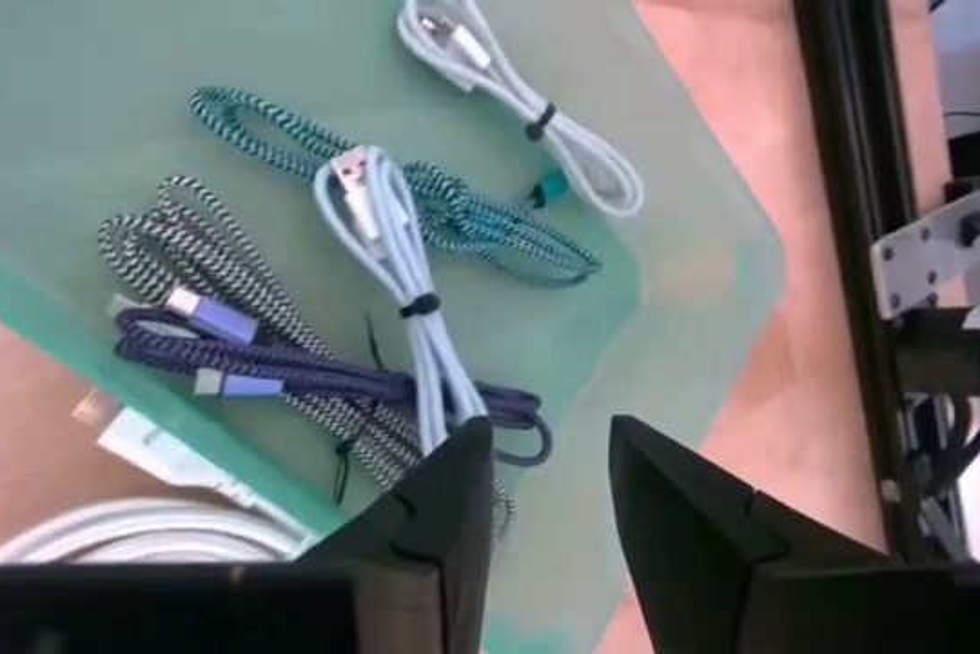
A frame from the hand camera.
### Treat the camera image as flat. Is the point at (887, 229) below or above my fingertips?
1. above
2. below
1.

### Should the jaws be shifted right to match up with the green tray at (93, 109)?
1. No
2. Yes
1.

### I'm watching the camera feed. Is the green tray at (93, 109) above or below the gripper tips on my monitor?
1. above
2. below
1.

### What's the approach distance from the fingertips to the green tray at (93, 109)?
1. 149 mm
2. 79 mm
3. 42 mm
2.

